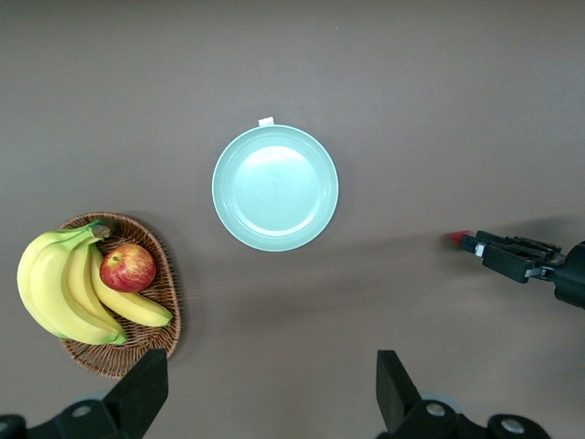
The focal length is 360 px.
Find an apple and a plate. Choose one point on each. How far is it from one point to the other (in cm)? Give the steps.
Apple: pixel (129, 267), depth ≈ 52.2 cm
Plate: pixel (275, 187), depth ≈ 57.0 cm
Difference in the image plane ≈ 24.7 cm
Depth difference = 57.0 − 52.2 = 4.8 cm
Distance = √(difference in the image plane² + depth difference²) = √(24.7² + 4.8²) = 25.2 cm
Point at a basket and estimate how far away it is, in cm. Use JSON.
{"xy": [108, 360], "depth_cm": 59.1}
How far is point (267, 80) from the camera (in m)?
0.555
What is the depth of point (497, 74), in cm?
55.6
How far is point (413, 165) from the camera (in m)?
0.574
